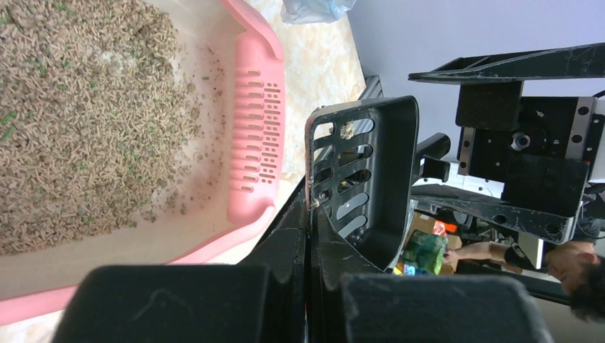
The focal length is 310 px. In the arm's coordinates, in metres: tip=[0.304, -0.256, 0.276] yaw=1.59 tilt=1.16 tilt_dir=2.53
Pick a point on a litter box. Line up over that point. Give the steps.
Litter box: at (227, 38)
Going straight down, the gripper lands at: (100, 184)
Error right in the picture: about 0.130 m
Error up in the picture: about 0.174 m
Picture right, in the arm's axes = (cos(yaw), sin(yaw)) = (cos(1.59), sin(1.59)) = (-0.019, 1.000)
Picture up, in the arm's axes = (-sin(yaw), cos(yaw)) = (-1.000, -0.019)
Move = error right * picture right + error up * picture up = 0.130 * (-0.019, 1.000) + 0.174 * (-1.000, -0.019) = (-0.176, 0.127) m
Goal = tip + move = (0.304, -0.256) + (-0.176, 0.127) = (0.128, -0.129) m
Length of the move = sqrt((-0.176)^2 + 0.127^2) = 0.217 m
Lined up before moving (within 0.02 m)? 0.217 >= 0.02, so no
